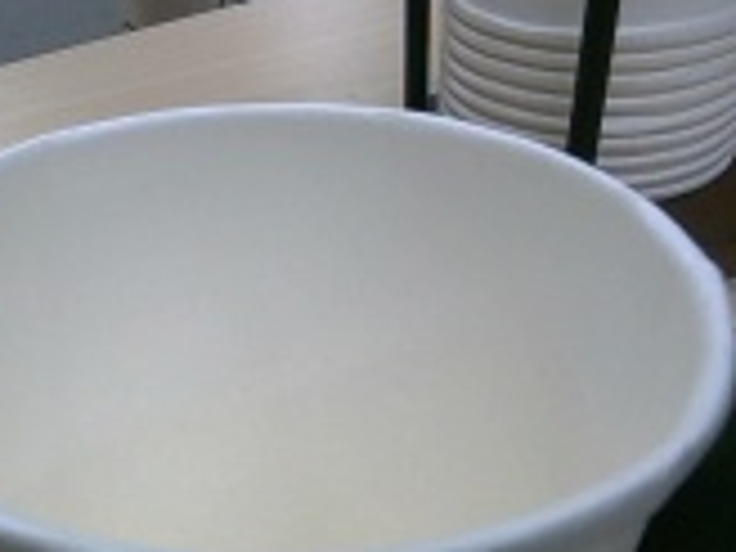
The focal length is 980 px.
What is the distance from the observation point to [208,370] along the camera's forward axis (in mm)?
113

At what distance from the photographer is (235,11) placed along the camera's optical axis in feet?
1.352

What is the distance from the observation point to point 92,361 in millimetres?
103

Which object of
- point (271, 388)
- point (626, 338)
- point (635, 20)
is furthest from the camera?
point (635, 20)

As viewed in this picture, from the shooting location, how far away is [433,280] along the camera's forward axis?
0.333ft

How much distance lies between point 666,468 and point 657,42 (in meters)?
0.183

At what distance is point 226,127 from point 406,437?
39 mm

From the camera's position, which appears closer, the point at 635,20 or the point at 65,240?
the point at 65,240

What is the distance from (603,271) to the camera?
8.9 centimetres

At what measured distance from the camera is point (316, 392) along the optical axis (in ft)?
0.374

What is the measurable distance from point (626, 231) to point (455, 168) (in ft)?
0.059

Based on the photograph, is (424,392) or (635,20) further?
(635,20)

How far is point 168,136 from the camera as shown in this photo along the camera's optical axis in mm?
100

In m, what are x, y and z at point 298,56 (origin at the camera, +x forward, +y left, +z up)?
(0.370, 0.027, 0.083)

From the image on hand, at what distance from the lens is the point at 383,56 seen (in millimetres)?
370

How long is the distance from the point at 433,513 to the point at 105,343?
0.132ft

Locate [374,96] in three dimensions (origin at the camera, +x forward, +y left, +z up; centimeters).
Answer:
(33.9, -0.1, 6.1)

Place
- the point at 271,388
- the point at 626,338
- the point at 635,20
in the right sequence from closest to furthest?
1. the point at 626,338
2. the point at 271,388
3. the point at 635,20

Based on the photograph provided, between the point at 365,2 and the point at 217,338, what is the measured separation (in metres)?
0.334

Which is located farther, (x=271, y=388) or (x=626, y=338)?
(x=271, y=388)

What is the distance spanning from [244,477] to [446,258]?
1.55 inches

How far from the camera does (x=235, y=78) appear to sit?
13.82 inches

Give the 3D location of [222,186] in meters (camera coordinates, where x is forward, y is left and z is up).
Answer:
(0.104, 0.016, 0.010)
